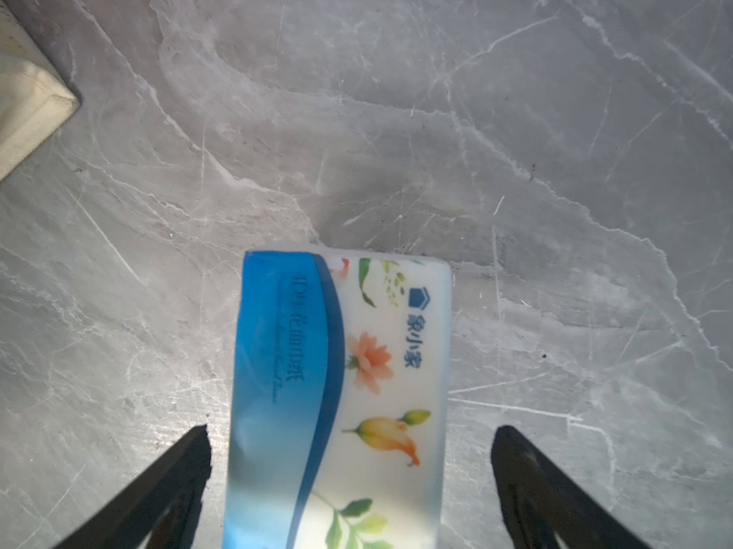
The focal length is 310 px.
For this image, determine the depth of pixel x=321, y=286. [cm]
8.9 centimeters.

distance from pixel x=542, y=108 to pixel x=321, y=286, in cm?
17.4 centimeters.

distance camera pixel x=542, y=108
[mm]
181 millimeters.

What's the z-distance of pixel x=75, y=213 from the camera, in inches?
6.7 inches.

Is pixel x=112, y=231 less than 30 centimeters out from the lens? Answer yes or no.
Yes.

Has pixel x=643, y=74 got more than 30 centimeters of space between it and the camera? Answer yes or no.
No.

